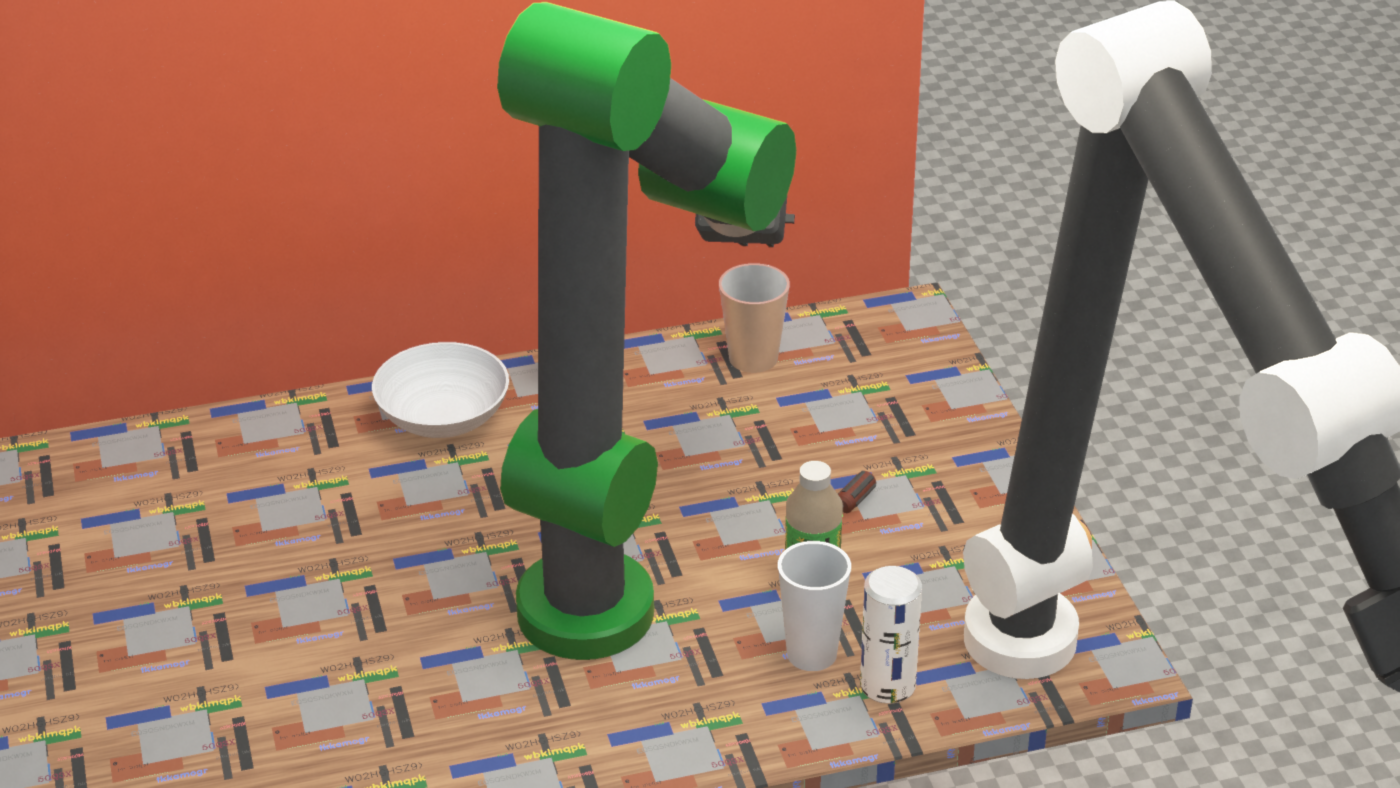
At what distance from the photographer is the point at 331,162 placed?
109.01 inches

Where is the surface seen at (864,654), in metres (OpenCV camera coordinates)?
(0.154, 0.245, 2.367)

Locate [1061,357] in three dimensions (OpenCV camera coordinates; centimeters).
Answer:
(31.2, -3.1, 217.4)

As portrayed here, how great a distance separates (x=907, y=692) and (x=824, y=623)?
10.2 centimetres

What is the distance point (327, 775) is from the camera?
7.610ft

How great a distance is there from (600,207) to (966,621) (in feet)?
1.874

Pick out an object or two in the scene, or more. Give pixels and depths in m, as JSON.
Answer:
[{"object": "cup", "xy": [813, 602], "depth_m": 2.359}, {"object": "screwdriver", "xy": [857, 490], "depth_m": 2.606}]

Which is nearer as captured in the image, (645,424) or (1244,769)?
(645,424)

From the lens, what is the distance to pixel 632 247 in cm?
294.6

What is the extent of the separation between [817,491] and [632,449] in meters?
0.212

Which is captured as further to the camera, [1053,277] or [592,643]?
[592,643]

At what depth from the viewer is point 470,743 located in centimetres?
235.1

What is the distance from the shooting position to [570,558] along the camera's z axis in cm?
239.4

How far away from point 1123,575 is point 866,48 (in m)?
1.164

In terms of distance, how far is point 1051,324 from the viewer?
2.163 m

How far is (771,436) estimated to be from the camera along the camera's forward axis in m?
2.713

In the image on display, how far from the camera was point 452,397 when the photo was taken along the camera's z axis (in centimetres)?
276.4
